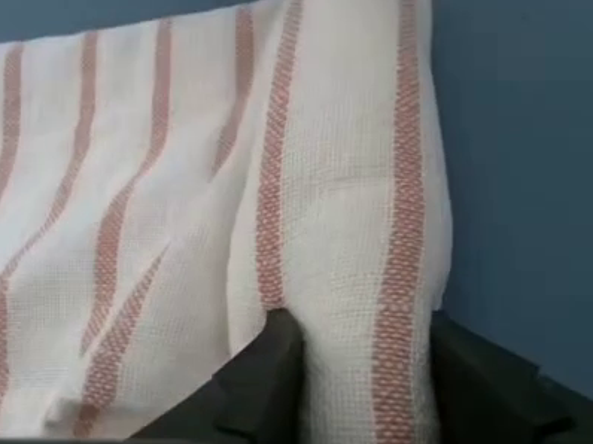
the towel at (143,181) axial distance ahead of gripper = 6.5 centimetres
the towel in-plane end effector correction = 6.7 centimetres left; 2.5 centimetres up
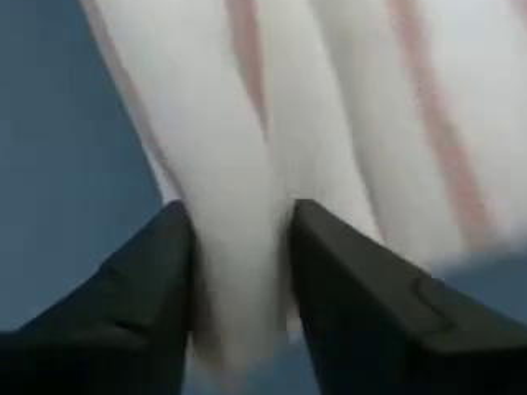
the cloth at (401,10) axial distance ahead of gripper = 4.6 centimetres
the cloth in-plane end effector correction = 4.3 centimetres right; 3.6 centimetres up
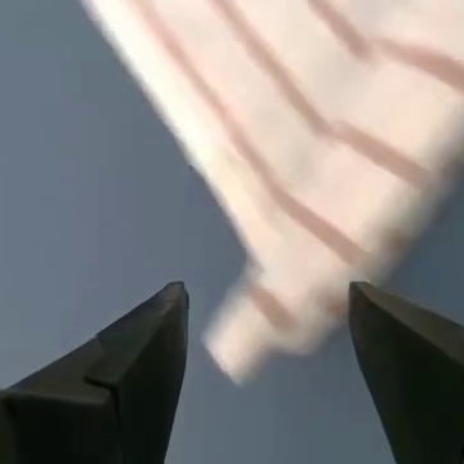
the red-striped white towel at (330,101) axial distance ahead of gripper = 9.3 centimetres
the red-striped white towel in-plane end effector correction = 3.4 centimetres right; 4.9 centimetres up
